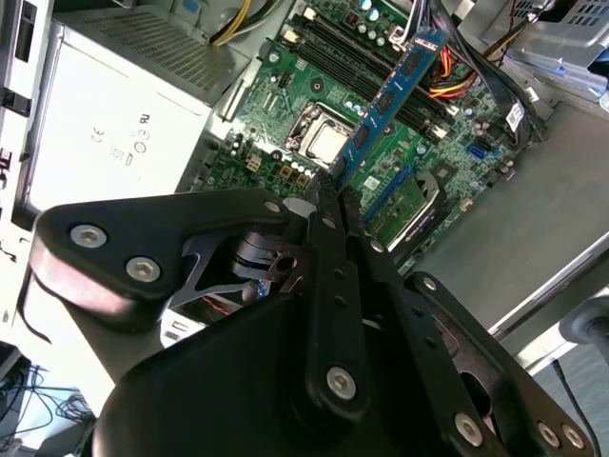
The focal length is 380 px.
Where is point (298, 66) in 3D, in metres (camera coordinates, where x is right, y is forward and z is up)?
(-0.004, 0.315, 0.134)

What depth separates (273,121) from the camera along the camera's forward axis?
0.34 metres

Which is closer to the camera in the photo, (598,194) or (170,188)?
(170,188)

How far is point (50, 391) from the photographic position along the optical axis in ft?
6.27

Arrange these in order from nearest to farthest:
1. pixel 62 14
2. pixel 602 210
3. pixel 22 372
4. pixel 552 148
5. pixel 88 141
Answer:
pixel 62 14 → pixel 88 141 → pixel 602 210 → pixel 552 148 → pixel 22 372

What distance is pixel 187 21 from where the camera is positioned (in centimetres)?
30.8

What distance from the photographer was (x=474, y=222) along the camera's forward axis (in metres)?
0.37

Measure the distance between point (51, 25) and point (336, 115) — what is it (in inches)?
8.48

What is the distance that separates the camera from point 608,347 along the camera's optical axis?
452 millimetres

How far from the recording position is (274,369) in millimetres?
68

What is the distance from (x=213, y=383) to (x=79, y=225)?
43 millimetres

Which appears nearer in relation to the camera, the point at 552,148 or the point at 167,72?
the point at 167,72

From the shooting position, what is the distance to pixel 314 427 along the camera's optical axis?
6.0 cm

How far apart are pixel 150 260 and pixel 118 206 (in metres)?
0.02

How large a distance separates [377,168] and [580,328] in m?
0.36

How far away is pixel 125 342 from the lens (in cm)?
6.9

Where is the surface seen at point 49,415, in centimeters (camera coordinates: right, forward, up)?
(-137.2, 201.6, -102.2)

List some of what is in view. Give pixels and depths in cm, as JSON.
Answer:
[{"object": "ram", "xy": [392, 92], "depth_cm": 15.9}, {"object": "green motherboard", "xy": [285, 106], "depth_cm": 33.4}]
